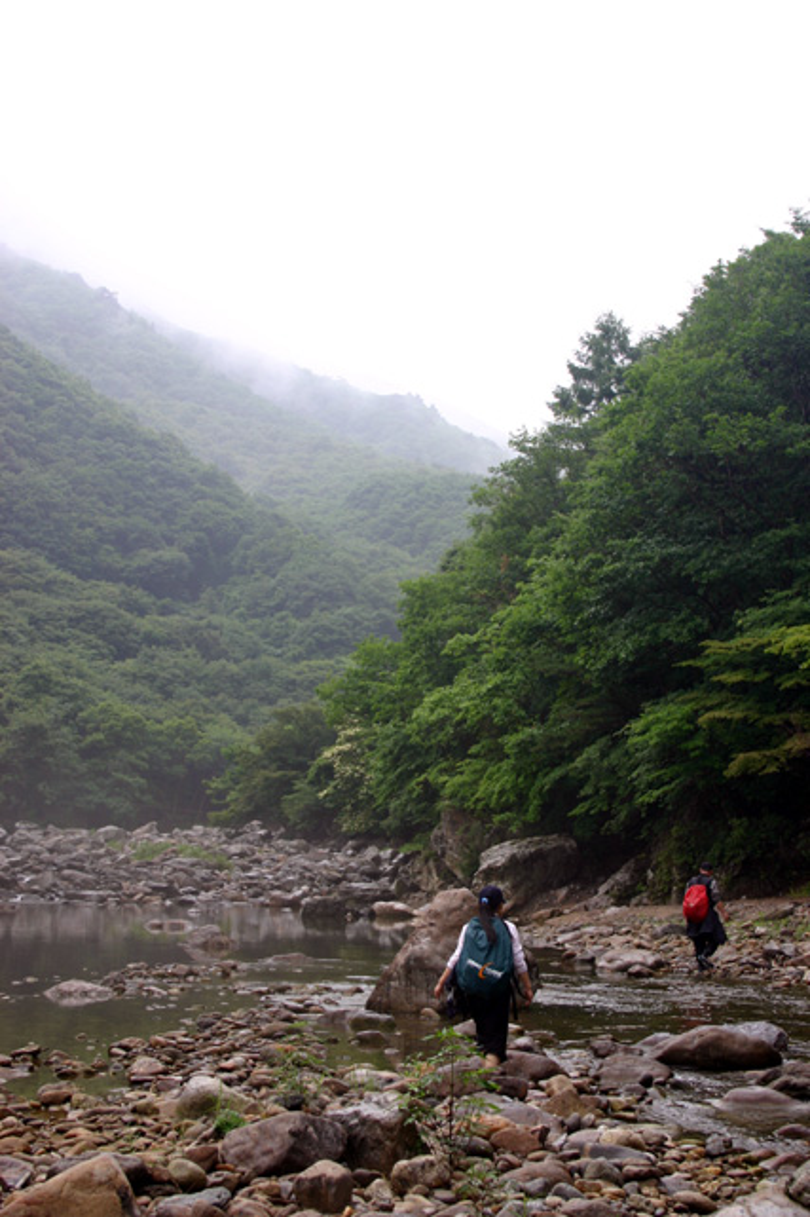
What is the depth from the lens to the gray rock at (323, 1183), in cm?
500.4
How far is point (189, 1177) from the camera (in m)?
5.32
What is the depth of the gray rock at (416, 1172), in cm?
528.5
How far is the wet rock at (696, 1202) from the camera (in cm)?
488.9
